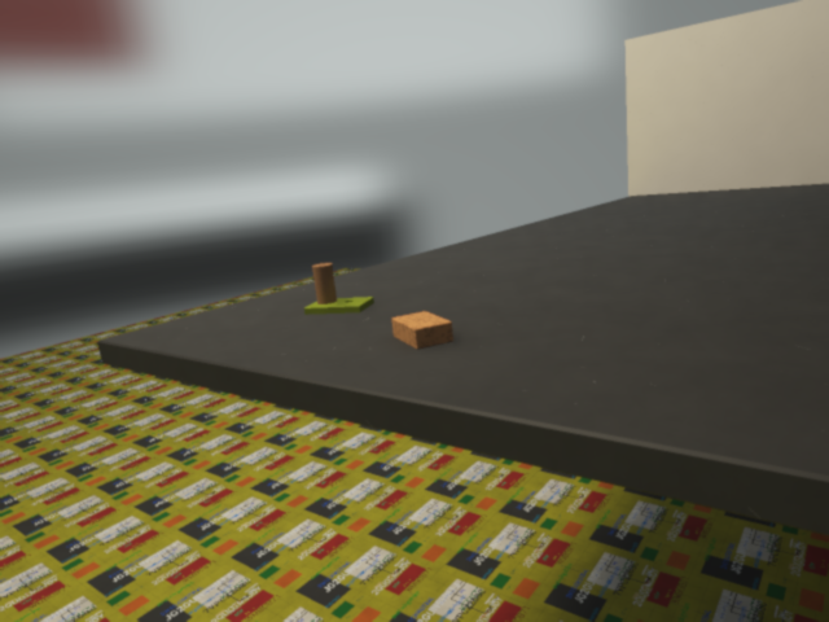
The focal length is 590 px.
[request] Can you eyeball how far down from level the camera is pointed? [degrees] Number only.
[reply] 13
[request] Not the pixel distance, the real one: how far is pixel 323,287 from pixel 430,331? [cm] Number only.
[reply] 23.5
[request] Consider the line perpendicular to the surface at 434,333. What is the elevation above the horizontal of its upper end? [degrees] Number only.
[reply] 1
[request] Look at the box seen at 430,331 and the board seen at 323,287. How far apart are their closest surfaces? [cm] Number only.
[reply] 13.1
